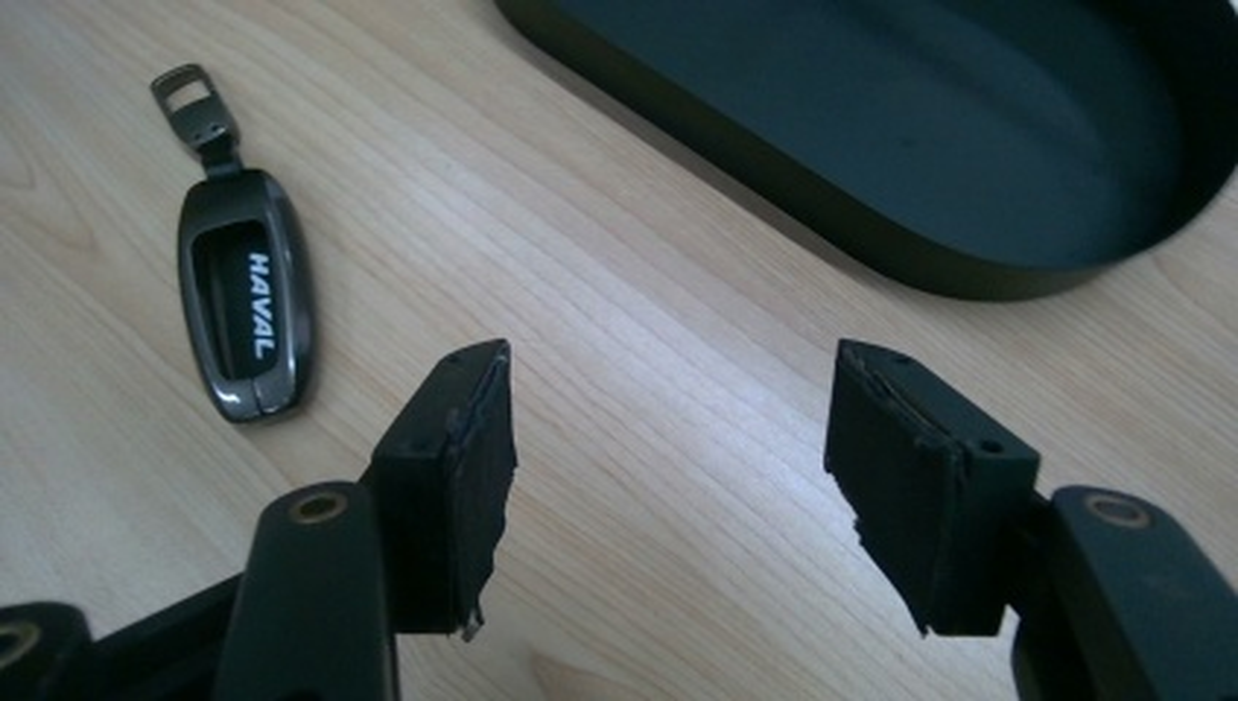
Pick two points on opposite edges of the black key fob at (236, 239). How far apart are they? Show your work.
Real span ≈ 3.7 cm
Edge pixels: (180, 249), (295, 230)
Span in the image = sqrt((295 - 180)^2 + (249 - 230)^2) = 117 px
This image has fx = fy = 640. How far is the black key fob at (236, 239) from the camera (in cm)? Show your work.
Distance from the camera = focal length * real span / span in the image = 640 * 3.7 / 117 = 20.2 cm
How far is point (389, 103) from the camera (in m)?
0.244
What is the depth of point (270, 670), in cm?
4.7
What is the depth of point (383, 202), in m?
0.231
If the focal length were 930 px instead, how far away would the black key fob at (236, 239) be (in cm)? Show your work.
Distance from the camera = focal length * real span / span in the image = 930 * 3.7 / 117 = 29.4 cm
